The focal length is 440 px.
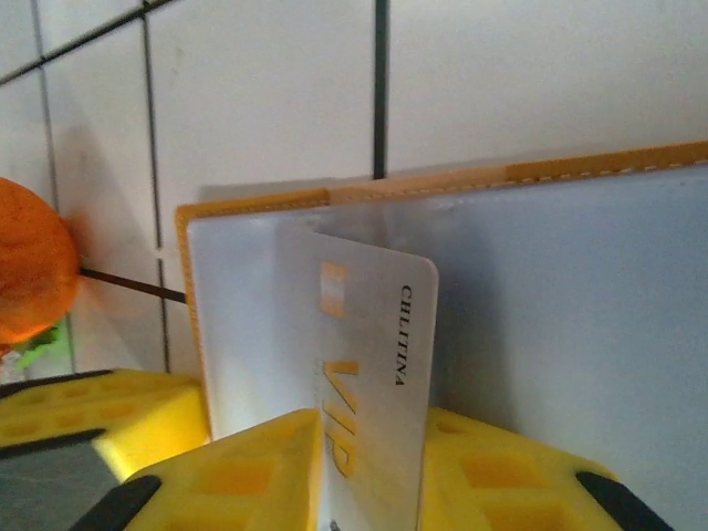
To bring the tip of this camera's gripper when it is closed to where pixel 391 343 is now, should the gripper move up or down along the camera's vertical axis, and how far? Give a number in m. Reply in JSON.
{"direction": "up", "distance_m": 0.022}

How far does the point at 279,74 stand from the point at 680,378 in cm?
10.8

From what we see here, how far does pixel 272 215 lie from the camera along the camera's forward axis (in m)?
0.107

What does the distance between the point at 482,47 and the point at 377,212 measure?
0.121ft

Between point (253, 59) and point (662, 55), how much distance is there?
9.5 centimetres

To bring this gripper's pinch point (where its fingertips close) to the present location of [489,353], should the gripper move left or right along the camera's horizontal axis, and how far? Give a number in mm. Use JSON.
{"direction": "right", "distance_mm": 23}

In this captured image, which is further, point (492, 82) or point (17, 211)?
point (17, 211)

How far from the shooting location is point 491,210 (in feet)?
0.253

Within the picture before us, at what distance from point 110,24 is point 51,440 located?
14.9cm

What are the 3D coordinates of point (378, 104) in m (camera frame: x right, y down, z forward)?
(0.006, -0.037, 0.097)

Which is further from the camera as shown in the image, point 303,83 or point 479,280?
point 303,83

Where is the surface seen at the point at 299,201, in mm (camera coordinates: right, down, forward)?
(-14, -18, 114)

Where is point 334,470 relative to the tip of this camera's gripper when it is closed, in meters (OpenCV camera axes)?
(-0.006, 0.009, 0.000)

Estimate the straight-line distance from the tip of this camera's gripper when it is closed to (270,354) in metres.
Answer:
0.033

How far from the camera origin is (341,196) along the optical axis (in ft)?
0.347

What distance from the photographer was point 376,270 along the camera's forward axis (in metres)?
0.078

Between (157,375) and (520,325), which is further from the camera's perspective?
(157,375)

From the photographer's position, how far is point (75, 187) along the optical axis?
8.03 inches

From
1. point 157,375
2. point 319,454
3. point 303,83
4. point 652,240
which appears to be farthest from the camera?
point 157,375

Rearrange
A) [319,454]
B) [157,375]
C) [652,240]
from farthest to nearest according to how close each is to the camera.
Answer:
[157,375], [319,454], [652,240]

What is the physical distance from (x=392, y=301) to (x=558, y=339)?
2.8 centimetres

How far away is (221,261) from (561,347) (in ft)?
0.290

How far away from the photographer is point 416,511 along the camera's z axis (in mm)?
77

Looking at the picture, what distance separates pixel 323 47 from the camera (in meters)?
0.104

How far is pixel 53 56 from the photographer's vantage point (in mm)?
201

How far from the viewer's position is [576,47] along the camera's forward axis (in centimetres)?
7.2

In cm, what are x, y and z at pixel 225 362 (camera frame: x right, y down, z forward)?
(-3.8, 2.7, 13.0)
